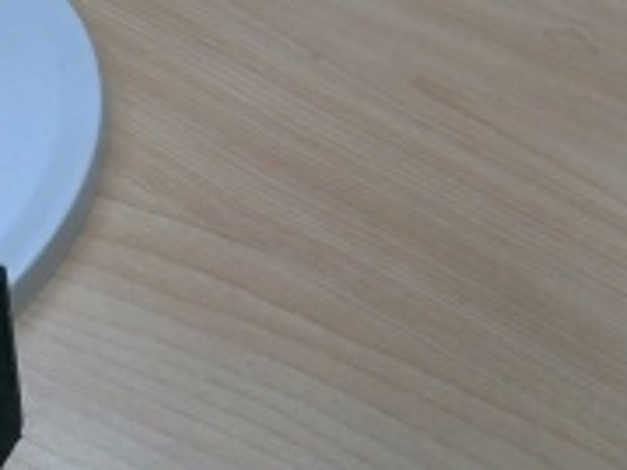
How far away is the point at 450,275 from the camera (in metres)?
0.221

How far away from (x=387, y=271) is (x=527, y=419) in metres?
0.054

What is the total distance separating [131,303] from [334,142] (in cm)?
8.5

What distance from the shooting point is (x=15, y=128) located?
21.8 cm

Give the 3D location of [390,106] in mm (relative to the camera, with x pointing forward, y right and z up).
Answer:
(258, 25, 43)

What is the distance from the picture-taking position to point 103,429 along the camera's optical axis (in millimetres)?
180

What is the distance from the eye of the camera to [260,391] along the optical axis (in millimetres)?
192

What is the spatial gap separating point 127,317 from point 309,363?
49mm

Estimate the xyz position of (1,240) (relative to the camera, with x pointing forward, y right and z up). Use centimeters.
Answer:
(19.6, -8.2, -0.1)

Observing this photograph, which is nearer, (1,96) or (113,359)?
(113,359)

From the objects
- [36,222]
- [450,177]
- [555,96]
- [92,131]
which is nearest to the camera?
[36,222]

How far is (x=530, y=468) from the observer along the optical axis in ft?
0.625

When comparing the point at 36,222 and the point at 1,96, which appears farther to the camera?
the point at 1,96

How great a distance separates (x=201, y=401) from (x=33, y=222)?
66mm

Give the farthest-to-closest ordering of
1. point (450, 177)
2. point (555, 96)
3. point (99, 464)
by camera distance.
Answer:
point (555, 96) > point (450, 177) > point (99, 464)

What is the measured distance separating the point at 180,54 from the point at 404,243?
0.335ft

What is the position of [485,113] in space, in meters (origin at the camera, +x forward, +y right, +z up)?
(0.261, 0.058, 0.041)

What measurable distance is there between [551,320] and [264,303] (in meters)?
0.081

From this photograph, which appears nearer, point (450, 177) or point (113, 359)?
point (113, 359)

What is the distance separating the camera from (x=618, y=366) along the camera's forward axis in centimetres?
21.1

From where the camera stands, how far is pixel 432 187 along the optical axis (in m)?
0.239

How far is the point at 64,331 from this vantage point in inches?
7.63

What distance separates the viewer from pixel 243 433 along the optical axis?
7.29 inches
